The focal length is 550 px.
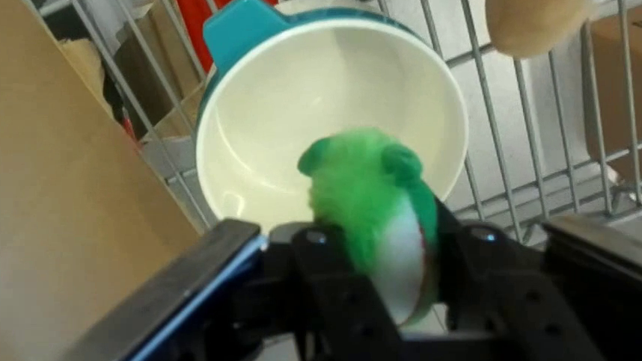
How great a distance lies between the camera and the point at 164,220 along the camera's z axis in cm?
33.8

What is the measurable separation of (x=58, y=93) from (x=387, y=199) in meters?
0.20

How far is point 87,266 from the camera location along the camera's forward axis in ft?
0.89

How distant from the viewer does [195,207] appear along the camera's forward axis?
1.223 ft

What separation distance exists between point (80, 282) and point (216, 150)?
0.09 m

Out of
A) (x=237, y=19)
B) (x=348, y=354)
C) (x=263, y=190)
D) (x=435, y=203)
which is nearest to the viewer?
(x=348, y=354)

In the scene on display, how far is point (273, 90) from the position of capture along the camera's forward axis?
0.26 meters

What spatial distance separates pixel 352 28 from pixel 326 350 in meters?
0.18

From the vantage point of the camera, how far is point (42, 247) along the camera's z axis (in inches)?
9.72

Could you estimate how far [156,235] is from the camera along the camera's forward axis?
1.076 feet

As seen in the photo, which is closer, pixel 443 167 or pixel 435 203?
pixel 435 203

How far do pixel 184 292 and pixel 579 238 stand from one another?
0.279 feet

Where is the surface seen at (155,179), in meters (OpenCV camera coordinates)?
(-0.103, -0.001, 0.335)

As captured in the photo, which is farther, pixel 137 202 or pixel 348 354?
pixel 137 202

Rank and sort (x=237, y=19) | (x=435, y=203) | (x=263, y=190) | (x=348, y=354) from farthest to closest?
(x=263, y=190), (x=237, y=19), (x=435, y=203), (x=348, y=354)

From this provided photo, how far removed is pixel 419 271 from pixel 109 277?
204mm

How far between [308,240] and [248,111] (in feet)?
0.49

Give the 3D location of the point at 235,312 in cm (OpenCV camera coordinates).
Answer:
(-1.6, 2.4, 10.2)

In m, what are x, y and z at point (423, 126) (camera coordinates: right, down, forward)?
(0.049, -0.026, 0.267)

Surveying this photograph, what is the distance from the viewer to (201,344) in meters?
0.10

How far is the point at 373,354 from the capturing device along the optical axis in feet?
0.28

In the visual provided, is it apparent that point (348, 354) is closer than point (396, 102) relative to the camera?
Yes

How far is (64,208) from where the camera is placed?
263 mm
